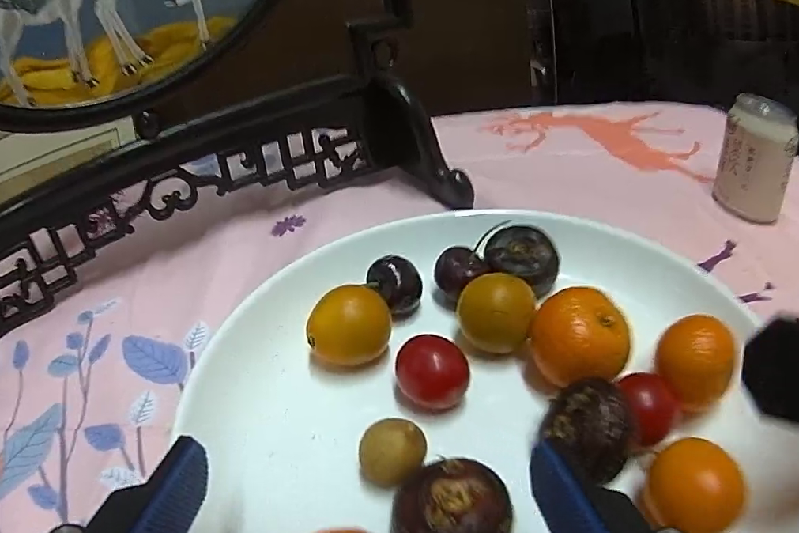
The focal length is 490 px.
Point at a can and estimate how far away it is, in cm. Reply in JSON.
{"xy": [754, 160], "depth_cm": 26.3}
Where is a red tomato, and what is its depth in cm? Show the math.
Location: (431, 370)
Opposite edges: (432, 334), (432, 413)
Size in pixels = 413 - 334 = 79 px
Real size ~ 3.2 cm
Distance from the camera = focal length * real size / size in pixels = 490 * 3.2 / 79 = 19.8 cm
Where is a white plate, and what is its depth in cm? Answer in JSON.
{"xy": [255, 394], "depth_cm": 20.4}
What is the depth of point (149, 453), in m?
0.201
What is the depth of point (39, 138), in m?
0.882
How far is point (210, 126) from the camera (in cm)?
29.5
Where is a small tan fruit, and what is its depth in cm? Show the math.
Location: (392, 451)
Opposite edges: (363, 478), (416, 424)
Size in pixels = sqrt((416 - 363)**2 + (478 - 424)**2) = 76 px
Real size ~ 2.7 cm
Distance from the camera = focal length * real size / size in pixels = 490 * 2.7 / 76 = 17.4 cm
